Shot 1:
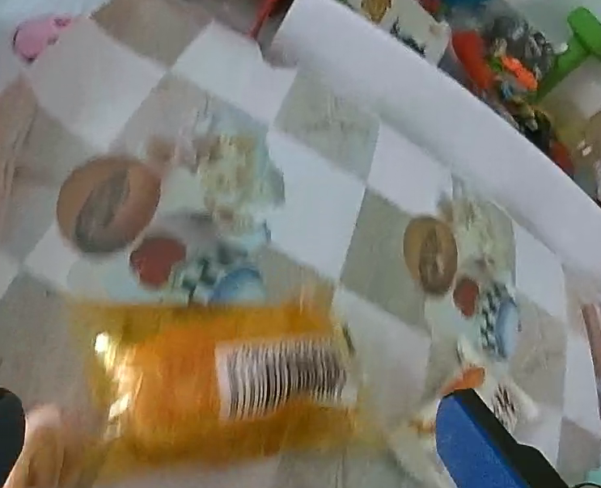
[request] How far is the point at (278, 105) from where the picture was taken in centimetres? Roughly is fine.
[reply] The camera is 26 cm from the point at (278, 105).
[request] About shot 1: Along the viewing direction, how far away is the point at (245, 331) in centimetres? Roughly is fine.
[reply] Close to 15 cm.
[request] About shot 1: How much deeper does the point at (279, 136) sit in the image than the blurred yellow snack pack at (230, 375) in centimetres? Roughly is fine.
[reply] 11 cm more distance.
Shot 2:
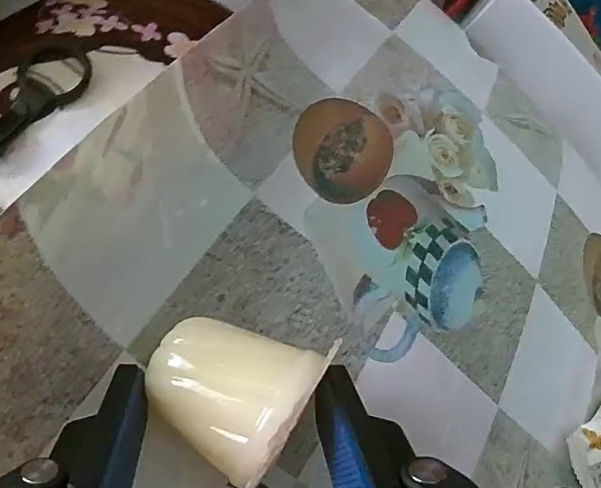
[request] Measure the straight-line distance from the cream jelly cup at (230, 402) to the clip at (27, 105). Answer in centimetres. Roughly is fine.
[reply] Just about 11 cm.
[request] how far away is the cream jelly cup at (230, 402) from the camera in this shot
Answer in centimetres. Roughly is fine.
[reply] Somewhere near 10 cm.
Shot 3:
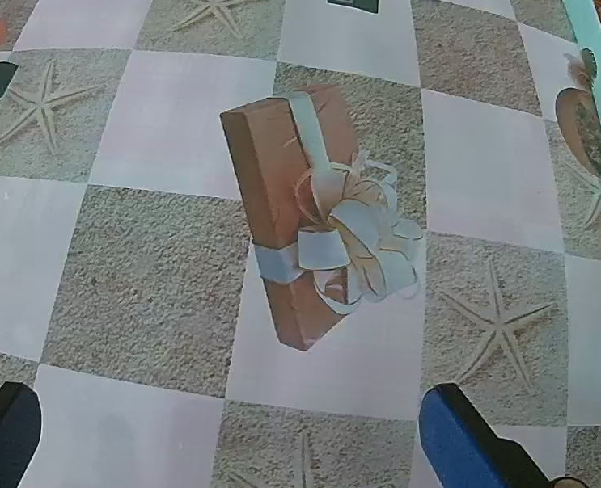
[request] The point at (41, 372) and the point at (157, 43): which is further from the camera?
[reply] It's the point at (157, 43).
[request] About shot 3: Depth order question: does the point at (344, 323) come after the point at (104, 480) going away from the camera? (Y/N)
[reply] Y
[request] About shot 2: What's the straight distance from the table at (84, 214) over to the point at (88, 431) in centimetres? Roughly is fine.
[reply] 5 cm or so.
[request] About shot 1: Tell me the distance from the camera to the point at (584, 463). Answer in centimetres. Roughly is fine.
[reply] Roughly 27 cm from the viewpoint.
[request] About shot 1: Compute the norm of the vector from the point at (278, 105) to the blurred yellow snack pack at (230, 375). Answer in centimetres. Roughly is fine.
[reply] About 17 cm apart.
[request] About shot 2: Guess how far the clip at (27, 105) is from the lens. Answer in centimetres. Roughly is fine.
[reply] 13 cm from the camera.
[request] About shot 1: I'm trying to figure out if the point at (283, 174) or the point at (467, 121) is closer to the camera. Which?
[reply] The point at (283, 174) is closest.
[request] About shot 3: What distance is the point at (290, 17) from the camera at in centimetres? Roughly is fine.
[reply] I'd say 20 cm.
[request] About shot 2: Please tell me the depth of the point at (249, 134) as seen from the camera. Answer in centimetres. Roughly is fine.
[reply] It's 16 cm away.
